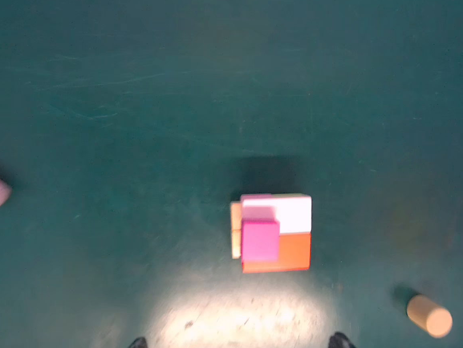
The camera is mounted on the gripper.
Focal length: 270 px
### my fingertips and the magenta square seen at x=259, y=231, less than 11 in apart? Format: JSON
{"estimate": true}

